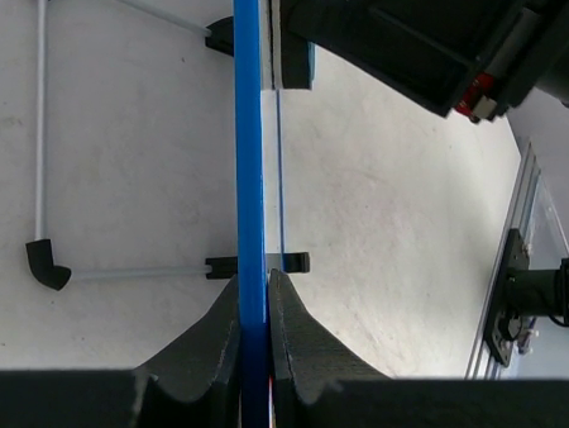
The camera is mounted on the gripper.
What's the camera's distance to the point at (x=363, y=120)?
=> Approximately 451 mm.
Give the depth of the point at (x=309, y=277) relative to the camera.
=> Its depth is about 373 mm.
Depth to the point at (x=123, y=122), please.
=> About 268 mm from the camera.
